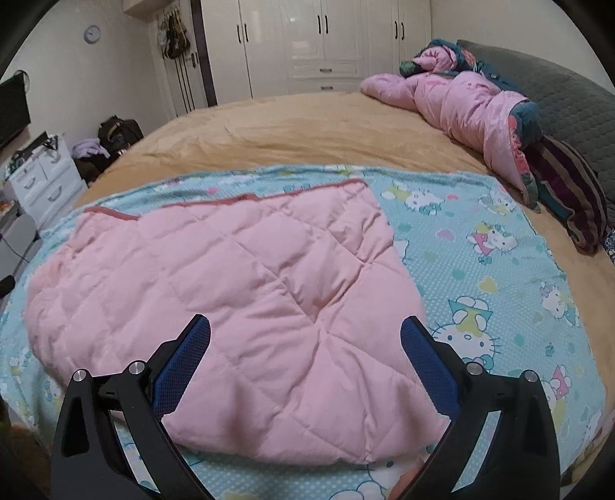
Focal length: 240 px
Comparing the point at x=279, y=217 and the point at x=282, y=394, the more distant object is the point at x=279, y=217.
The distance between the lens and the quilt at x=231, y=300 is 17.2 cm.
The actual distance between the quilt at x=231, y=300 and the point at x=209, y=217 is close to 13.3 cm.
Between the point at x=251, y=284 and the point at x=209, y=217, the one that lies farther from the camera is the point at x=209, y=217.
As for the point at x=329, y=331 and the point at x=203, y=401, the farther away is the point at x=329, y=331.
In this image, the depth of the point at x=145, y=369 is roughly 6.1 cm.
